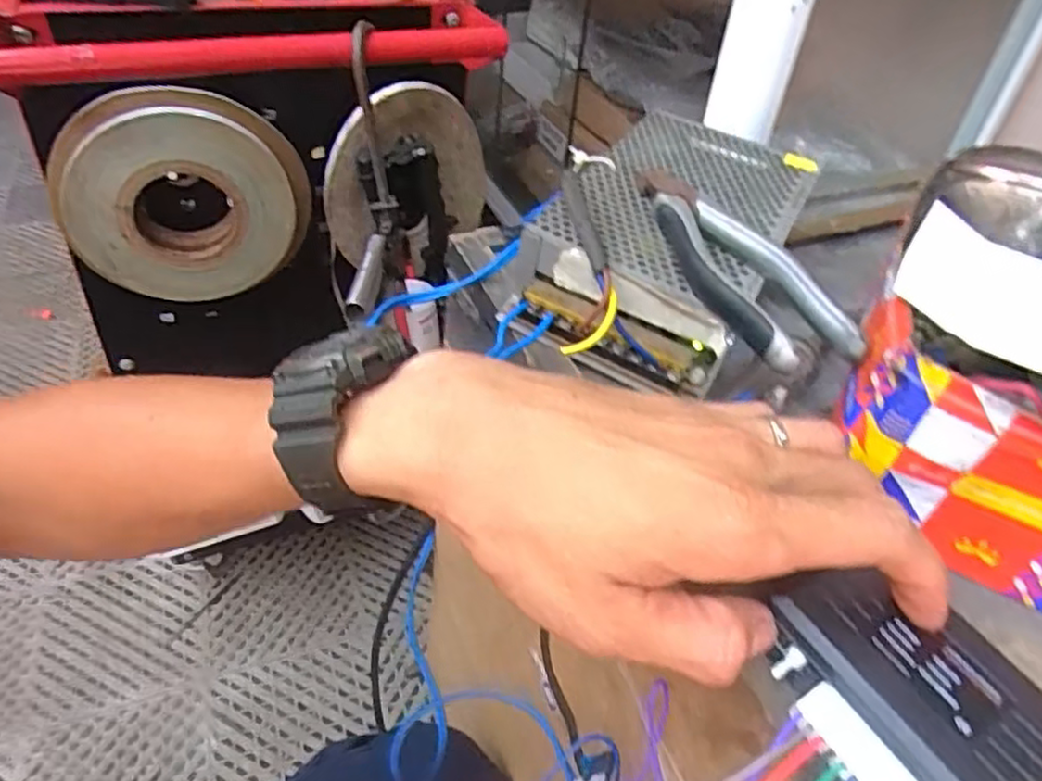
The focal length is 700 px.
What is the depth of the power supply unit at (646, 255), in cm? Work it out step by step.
Opposite edges: (781, 154), (665, 377)
True size parallel to the image plane ≈ 13.9 cm
Size in pixels = √((781 - 665)² + (377 - 154)²) = 251 px
Depth = focal length · true size / size in pixels = 700 · 13.9 / 251 = 38.8 cm
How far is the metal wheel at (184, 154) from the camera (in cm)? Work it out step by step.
Opposite edges: (49, 194), (312, 194)
True size parallel to the image plane ≈ 21.3 cm
Size in pixels = 312 - 49 = 263 px
Depth = focal length · true size / size in pixels = 700 · 21.3 / 263 = 56.7 cm
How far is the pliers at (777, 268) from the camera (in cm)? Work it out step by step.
Opposite edges: (651, 171), (856, 362)
True size parallel to the image plane ≈ 13.2 cm
Size in pixels = √((856 - 651)² + (362 - 171)²) = 280 px
Depth = focal length · true size / size in pixels = 700 · 13.2 / 280 = 33.0 cm
